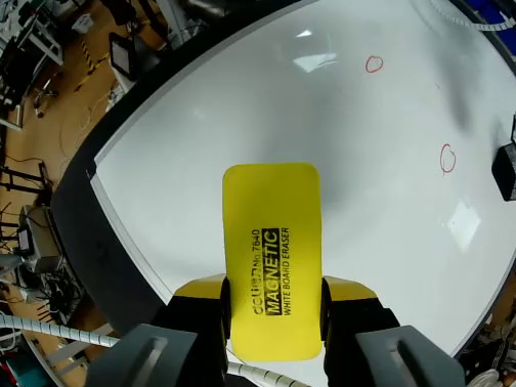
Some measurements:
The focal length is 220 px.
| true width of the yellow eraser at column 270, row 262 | 43 mm |
